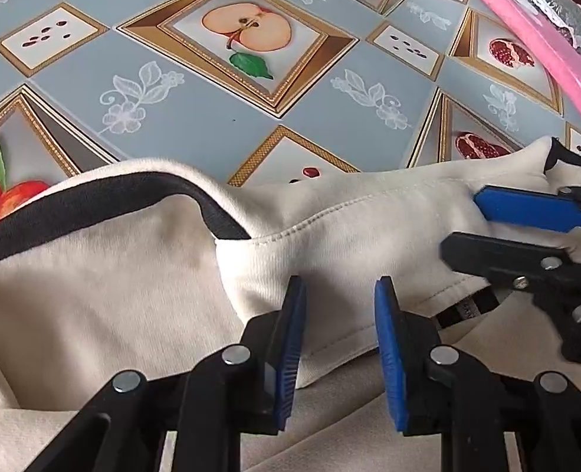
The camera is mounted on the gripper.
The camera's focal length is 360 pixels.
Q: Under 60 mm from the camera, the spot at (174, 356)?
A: Nope.
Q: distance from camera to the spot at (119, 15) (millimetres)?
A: 202 mm.
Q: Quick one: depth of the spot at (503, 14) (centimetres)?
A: 39 cm.
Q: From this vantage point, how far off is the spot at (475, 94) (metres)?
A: 0.28 m.
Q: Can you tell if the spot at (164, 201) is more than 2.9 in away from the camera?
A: Yep.
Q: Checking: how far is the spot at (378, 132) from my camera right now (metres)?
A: 0.21 m.
